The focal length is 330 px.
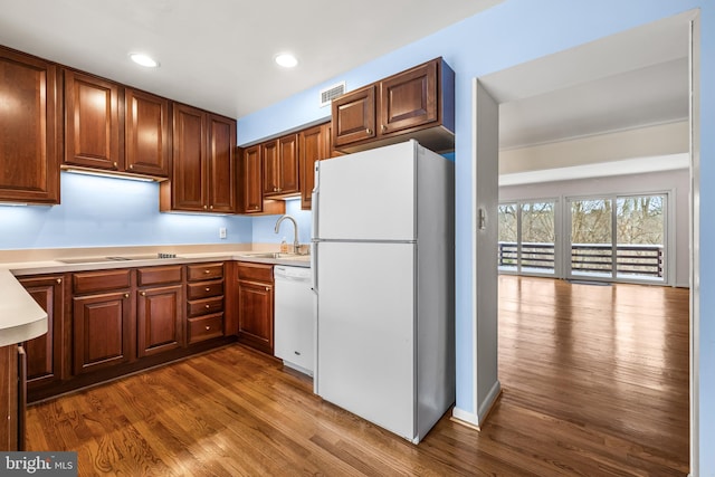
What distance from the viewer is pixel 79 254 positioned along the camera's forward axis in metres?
2.85

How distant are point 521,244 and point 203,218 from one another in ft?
23.9

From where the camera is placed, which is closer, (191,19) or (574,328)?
(191,19)

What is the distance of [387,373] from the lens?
73.8 inches

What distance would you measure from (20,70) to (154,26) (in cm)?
116

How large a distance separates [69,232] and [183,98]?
154 centimetres

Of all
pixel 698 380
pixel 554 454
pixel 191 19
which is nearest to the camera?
pixel 698 380

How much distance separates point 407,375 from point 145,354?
218cm

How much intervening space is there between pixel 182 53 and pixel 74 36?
0.63 meters

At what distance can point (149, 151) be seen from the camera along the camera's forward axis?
3.01m

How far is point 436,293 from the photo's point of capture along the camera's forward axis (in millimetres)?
1980

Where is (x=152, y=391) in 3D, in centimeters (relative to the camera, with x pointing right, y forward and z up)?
(-147, 237, -109)

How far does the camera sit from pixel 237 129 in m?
3.72

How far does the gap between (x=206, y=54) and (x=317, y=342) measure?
7.24ft

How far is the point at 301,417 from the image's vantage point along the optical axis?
2039mm

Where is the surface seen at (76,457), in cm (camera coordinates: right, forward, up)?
(-137, 162, -107)

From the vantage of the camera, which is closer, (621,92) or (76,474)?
(76,474)

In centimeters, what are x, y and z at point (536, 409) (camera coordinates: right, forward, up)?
(115, 213, -110)

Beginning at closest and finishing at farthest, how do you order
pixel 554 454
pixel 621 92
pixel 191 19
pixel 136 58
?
pixel 554 454, pixel 191 19, pixel 136 58, pixel 621 92

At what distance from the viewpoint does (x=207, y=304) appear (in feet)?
10.1

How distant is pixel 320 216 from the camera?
2217 mm

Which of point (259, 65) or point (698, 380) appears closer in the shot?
point (698, 380)

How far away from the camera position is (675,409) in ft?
6.94
